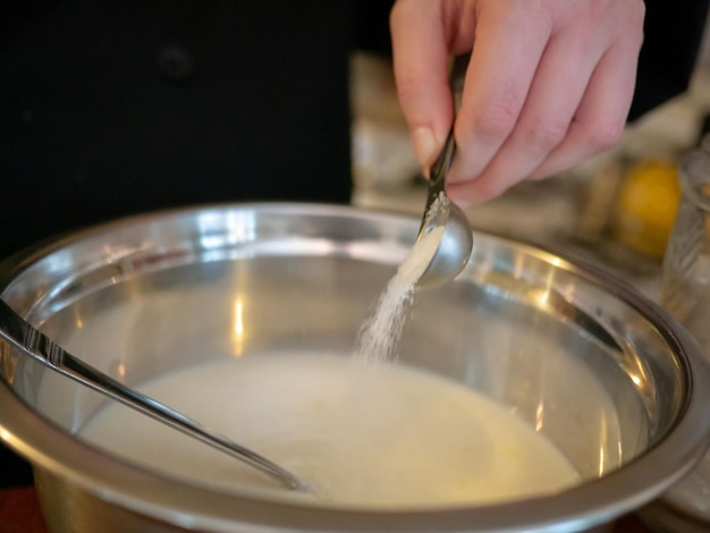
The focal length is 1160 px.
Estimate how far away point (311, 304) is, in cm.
42.0
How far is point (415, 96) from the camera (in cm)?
36.4
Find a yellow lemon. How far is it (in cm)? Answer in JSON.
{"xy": [648, 206], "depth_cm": 72.8}
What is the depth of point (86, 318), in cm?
37.5
